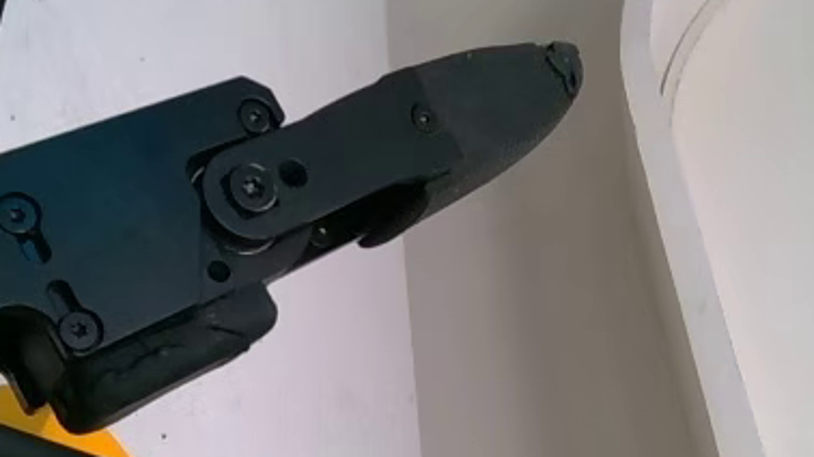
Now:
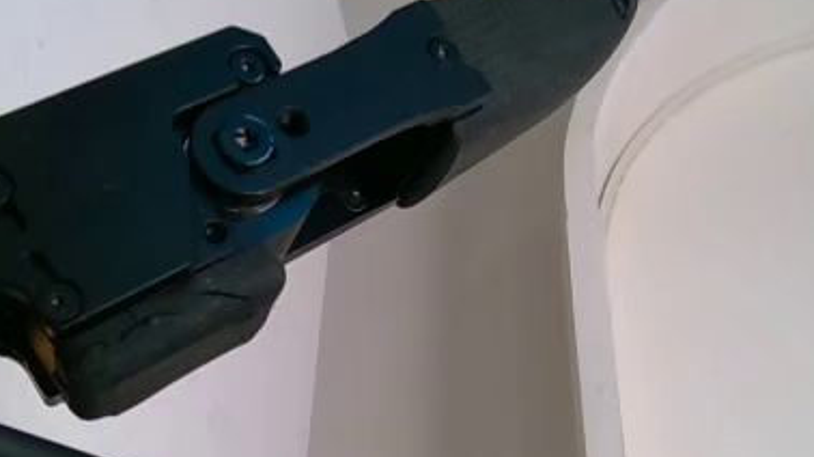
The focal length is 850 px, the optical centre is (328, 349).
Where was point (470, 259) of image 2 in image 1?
[556, 196]
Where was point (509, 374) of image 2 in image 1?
[618, 308]
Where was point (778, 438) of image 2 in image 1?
out of view
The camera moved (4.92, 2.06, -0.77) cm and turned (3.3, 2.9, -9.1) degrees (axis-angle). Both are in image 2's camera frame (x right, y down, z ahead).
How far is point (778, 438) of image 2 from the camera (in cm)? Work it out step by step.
In image 1: out of view, so can't triangulate
Depth ≈ 59.3 cm
